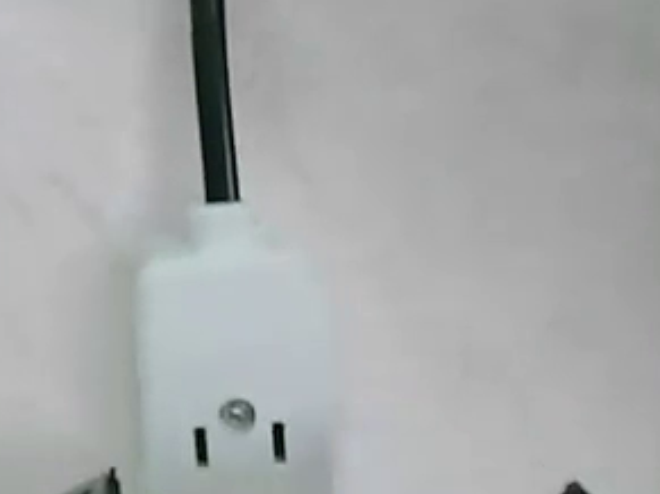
Measured from the camera, the surface at [268, 166] is 17.1cm away.
The surface at [234, 55] has a depth from the camera of 16.8cm.
The distance from the surface at [116, 112] to the surface at [193, 62] is 1.5cm.
In camera coordinates, the surface at [57, 350] has a depth of 17.3cm.
Along the camera's viewing axis, the surface at [116, 112] is 16.9cm out.
The camera's distance to the surface at [207, 128] comes out to 16.2cm.
The surface at [207, 128] lies at a distance from the surface at [234, 55] of about 1.4cm.
